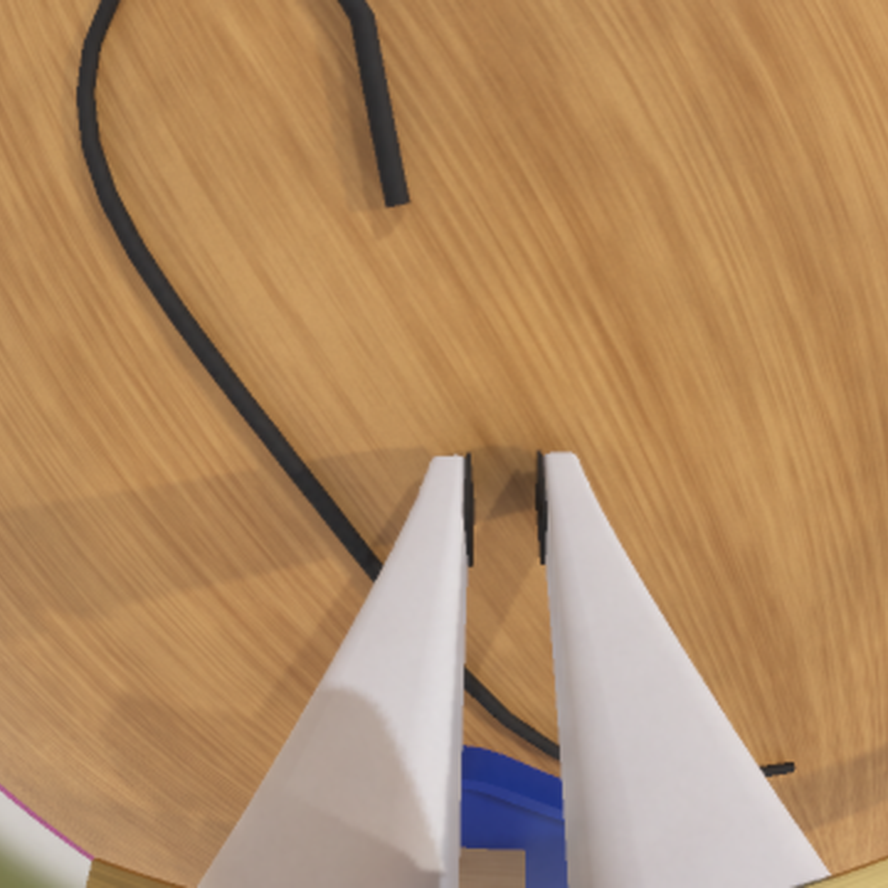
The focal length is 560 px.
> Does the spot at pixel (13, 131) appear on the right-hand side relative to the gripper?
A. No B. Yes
A.
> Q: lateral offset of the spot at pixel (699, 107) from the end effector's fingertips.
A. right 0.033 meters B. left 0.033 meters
A.
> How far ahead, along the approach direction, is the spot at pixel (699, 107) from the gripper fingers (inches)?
0.7 inches.
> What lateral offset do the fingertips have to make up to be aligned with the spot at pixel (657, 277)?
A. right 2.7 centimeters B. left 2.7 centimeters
A.
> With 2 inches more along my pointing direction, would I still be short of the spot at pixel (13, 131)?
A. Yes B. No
B.
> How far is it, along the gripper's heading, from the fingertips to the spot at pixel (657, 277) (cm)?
1.1 centimeters.
